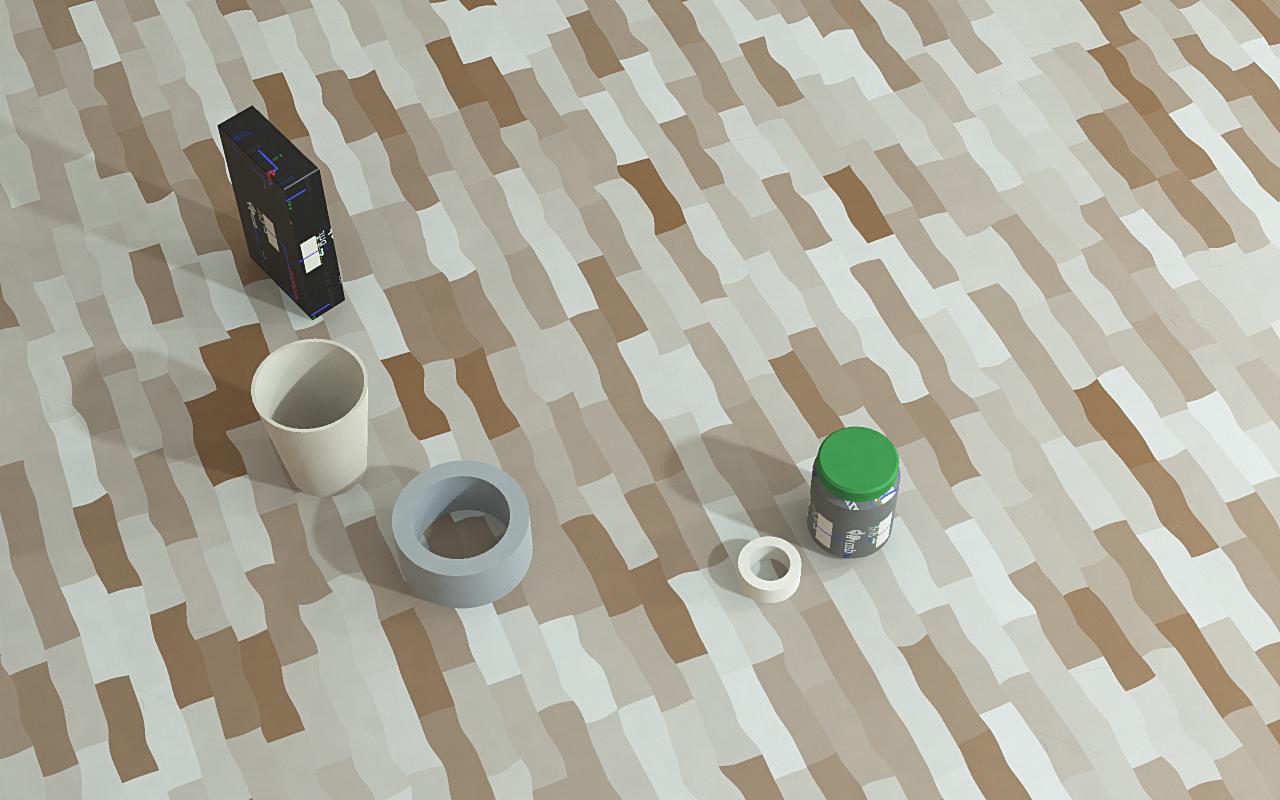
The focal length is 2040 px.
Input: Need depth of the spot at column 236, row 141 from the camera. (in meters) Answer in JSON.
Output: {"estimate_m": 1.64}
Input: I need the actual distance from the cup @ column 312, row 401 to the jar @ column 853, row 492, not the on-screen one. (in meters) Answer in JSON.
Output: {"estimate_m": 0.44}
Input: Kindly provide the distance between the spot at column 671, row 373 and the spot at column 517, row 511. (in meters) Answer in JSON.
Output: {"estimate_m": 0.21}
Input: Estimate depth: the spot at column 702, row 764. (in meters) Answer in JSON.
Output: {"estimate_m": 1.49}
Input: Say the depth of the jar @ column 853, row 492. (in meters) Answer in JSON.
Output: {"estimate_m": 1.52}
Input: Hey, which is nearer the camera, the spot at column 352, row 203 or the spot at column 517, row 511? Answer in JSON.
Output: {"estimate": "spot at column 517, row 511"}
